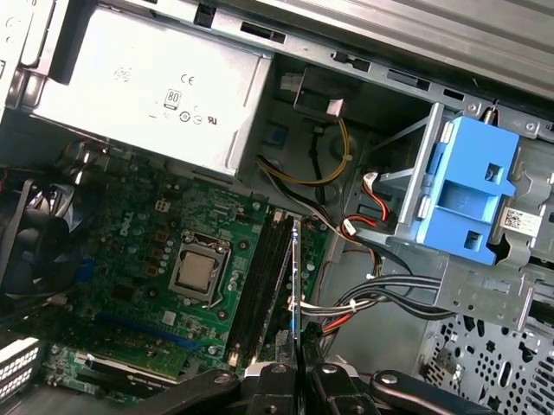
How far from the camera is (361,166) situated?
361mm

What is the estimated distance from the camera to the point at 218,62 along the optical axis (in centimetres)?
21.0

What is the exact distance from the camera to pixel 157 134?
21.1 centimetres

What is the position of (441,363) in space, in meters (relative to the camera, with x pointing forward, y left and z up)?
(0.345, -0.168, -0.154)

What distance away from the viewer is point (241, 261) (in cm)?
35.5

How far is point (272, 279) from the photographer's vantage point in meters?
0.35

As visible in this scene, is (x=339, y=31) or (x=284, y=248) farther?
(x=284, y=248)

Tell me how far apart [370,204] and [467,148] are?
0.530 feet

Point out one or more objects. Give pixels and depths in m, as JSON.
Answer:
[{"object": "processor socket", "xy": [198, 271], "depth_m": 0.348}, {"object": "motherboard", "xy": [147, 233], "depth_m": 0.352}]

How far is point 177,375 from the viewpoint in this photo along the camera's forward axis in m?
0.29

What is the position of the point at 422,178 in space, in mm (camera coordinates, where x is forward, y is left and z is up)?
(208, -89, 20)

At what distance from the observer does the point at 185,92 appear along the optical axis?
0.691 feet

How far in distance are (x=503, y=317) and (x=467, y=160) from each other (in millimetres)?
102

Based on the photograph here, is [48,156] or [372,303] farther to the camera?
[372,303]

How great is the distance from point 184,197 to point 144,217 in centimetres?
4.5

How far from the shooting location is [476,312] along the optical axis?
0.699 feet

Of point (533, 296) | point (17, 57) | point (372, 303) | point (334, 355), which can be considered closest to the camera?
point (17, 57)

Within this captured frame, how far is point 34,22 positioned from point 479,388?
417mm
